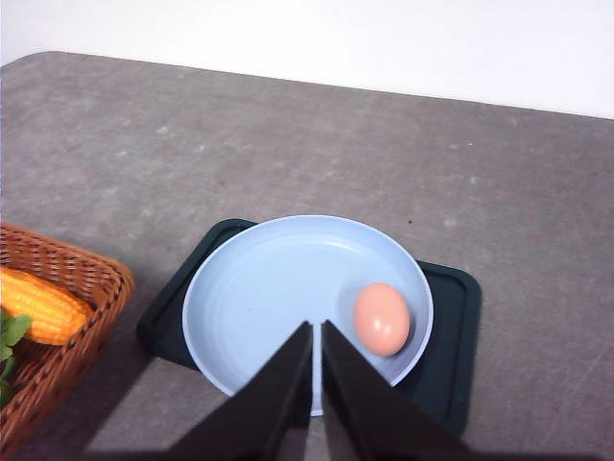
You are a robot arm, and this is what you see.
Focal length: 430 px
**I want to know how far the yellow corn cob at (59, 312) is from the egg at (382, 319). Measure in mm. Return JSON.**
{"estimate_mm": 245}

**Which one is closer to the lens, the brown wicker basket or the black tray, in this image? Return JSON.**
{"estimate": "brown wicker basket"}

**Report the depth value at the yellow corn cob. Measure in mm. Return JSON.**
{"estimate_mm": 332}

